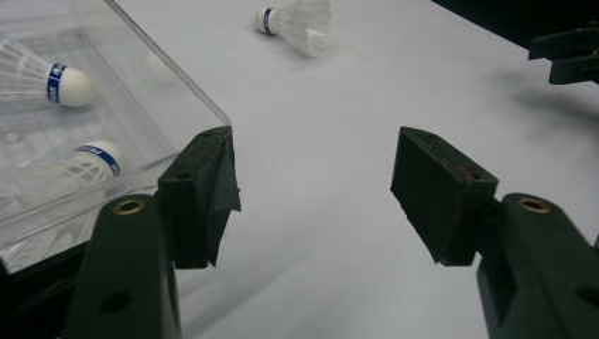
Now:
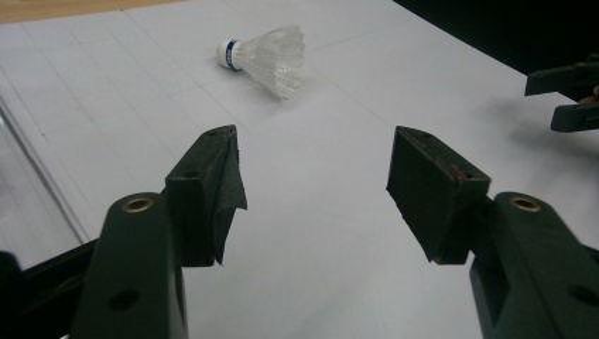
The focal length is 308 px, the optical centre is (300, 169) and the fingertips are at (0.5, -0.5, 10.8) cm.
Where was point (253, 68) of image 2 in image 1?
[286, 33]
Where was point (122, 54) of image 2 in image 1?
[176, 18]
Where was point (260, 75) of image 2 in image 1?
[293, 36]
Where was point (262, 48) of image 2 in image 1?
[295, 11]
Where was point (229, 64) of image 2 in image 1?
[266, 28]
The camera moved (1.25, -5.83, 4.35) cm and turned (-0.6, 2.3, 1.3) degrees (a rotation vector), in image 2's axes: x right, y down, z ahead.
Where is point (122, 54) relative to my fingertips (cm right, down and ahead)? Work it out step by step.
Same point in image 1: (176, 18)
Lens distortion: small
Without the rotation = (176, 18) rotated by (0.6, -2.3, -1.3) degrees = (157, 14)
Parallax in y = 14 - 54 = -40 px
Pixels from centre = 14 - 169 = -155 px
Depth = (focal length * move down - pixels from centre * move ahead) / parallax = (308 * (-5.83) - (-155) * 4.35) / (-40) = (-1795.64 - (-674.25)) / (-40) = -1121.39 / (-40) = 28.0 cm
Right of the camera ≈ -16.4 cm
Down from the camera ≈ -10.6 cm
Offset = (right, down, depth) - fingertips = (-16.4, -10.6, 28.0) - (0.5, -0.5, 10.8) = (-16.9, -10.1, 17.2) cm
Between the fingers? no
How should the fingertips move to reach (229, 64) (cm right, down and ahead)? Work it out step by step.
Same point in image 1: (266, 28)
Lens distortion: small
Without the rotation = (266, 28) rotated by (0.6, -2.3, -1.3) degrees = (250, 24)
Parallax in y = 24 - 64 = -40 px
Pixels from centre = 24 - 169 = -145 px
Depth = (focal length * move down - pixels from centre * move ahead) / parallax = (308 * (-5.83) - (-145) * 4.35) / (-40) = (-1795.64 - (-630.75)) / (-40) = -1164.89 / (-40) = 29.1 cm
Right of the camera = (x - centre x) * depth / focal length = (229 - 300) * 29.1 / 308 = -6.7 cm
Down from the camera = (y - centre y) * depth / focal length = (64 - 169) * 29.1 / 308 = -9.9 cm
Offset = (right, down, depth) - fingertips = (-6.7, -9.9, 29.1) - (0.5, -0.5, 10.8) = (-7.2, -9.4, 18.3) cm
Between the fingers? no
